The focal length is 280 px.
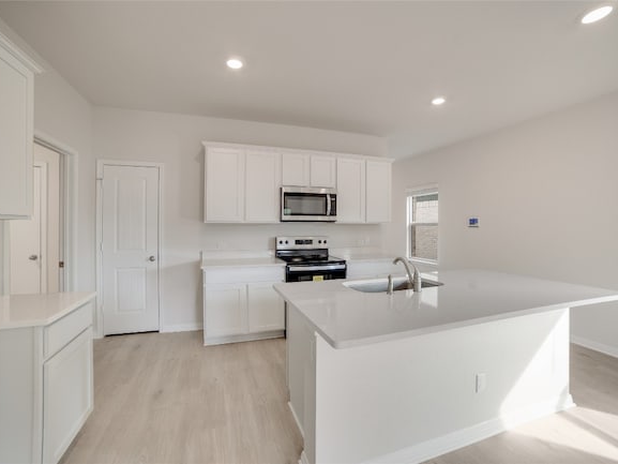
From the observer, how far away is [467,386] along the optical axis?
1.67m

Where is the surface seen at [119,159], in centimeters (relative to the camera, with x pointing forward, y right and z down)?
(330, -222, -85)

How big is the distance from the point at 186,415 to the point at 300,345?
997 millimetres

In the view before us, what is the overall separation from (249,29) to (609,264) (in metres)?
3.99

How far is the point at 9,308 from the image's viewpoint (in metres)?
1.45

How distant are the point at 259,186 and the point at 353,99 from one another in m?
1.46

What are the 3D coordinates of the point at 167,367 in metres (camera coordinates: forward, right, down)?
(2.59, -1.30, 1.24)

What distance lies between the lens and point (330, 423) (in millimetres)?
1354

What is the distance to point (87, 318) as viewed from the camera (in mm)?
1720

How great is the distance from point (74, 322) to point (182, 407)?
97 cm

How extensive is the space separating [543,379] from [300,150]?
3146mm

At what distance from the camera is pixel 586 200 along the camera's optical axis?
304 centimetres

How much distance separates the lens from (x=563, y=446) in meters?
1.66

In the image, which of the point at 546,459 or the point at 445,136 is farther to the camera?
the point at 445,136

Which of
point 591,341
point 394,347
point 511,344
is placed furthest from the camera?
point 591,341

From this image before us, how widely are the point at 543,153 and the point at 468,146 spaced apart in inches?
45.8

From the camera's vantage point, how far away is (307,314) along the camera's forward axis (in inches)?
52.1

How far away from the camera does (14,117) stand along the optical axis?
5.03 feet

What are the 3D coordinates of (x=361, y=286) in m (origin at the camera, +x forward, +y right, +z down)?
(2.08, 0.39, 0.40)

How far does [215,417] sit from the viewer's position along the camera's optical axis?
192 cm

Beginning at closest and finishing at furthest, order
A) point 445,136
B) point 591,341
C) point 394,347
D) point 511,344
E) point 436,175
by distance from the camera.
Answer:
point 394,347 → point 511,344 → point 591,341 → point 445,136 → point 436,175

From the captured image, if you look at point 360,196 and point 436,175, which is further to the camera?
point 436,175

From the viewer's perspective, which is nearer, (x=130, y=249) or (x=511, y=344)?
(x=511, y=344)
